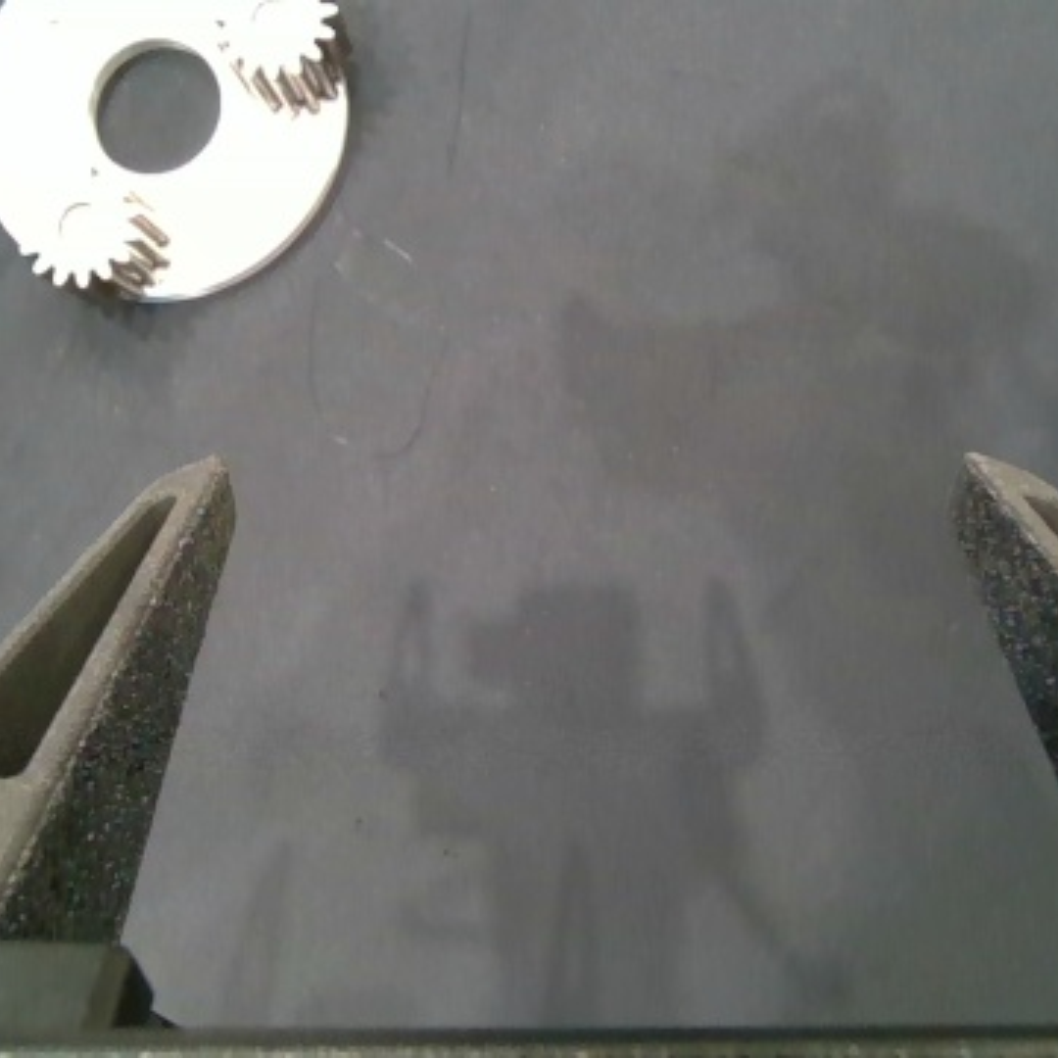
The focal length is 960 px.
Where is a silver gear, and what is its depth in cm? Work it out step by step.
Pixel: (101, 254)
Endpoints: (67, 284), (151, 211)
Span in pixels = sqrt((151 - 67)^2 + (284 - 211)^2) = 111 px
True span ≈ 3.8 cm
Depth = focal length * true span / span in pixels = 960 * 3.8 / 111 = 32.9 cm
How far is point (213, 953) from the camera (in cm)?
33.5
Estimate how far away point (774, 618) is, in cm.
32.7
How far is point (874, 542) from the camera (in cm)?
32.6
